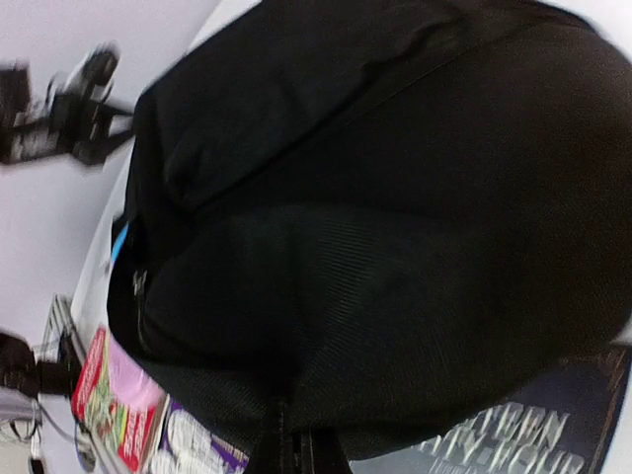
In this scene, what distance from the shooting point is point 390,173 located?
0.18m

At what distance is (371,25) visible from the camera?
21.3 cm

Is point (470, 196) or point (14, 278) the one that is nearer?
point (470, 196)

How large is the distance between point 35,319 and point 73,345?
0.551 feet

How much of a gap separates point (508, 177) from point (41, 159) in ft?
1.39

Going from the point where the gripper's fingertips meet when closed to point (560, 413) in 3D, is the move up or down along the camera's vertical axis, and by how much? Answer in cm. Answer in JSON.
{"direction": "down", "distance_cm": 3.3}

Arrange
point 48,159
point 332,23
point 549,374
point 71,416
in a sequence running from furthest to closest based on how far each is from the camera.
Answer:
point 71,416 → point 48,159 → point 332,23 → point 549,374

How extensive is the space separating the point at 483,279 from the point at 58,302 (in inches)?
28.53

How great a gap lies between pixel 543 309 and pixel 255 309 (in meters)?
0.14

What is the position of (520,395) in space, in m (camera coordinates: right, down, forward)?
(0.104, 0.077, 0.133)

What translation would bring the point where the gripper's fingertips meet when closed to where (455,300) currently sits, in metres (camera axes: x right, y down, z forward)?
(0.058, -0.025, 0.035)

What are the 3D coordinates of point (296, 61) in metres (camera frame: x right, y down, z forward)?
(-0.009, -0.135, 0.238)

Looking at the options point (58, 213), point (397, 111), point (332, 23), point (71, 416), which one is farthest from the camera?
point (58, 213)

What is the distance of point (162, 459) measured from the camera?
255 millimetres

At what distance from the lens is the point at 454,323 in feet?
0.41

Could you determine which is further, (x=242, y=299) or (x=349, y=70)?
(x=349, y=70)

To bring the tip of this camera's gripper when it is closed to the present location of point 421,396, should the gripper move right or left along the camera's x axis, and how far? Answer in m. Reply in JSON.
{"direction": "right", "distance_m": 0.039}

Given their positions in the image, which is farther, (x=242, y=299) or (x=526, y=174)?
(x=242, y=299)

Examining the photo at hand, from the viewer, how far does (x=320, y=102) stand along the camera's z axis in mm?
221

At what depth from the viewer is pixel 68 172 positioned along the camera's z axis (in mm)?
499

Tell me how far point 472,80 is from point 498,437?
202 millimetres

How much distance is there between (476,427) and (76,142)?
1.360 ft

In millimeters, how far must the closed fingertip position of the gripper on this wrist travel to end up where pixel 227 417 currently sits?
47

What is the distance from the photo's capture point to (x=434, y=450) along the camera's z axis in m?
0.15

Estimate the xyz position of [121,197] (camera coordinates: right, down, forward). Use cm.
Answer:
(-31.6, -6.7, 51.4)

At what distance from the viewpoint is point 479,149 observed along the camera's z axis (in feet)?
0.53

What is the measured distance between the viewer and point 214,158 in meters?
0.25
